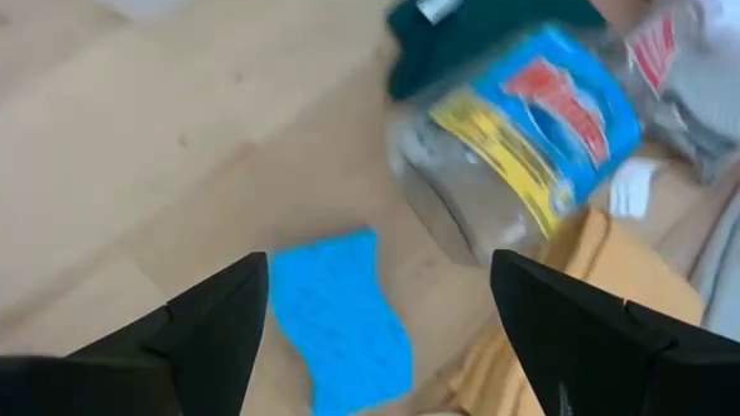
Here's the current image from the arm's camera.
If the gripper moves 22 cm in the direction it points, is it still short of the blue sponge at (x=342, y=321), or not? Nope.
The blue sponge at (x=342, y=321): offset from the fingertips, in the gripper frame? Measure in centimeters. Left 0.8 cm, down 10.6 cm, forward 11.5 cm.
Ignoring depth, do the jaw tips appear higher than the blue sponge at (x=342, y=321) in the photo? Yep.
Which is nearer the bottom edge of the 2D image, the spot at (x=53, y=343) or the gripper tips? The spot at (x=53, y=343).
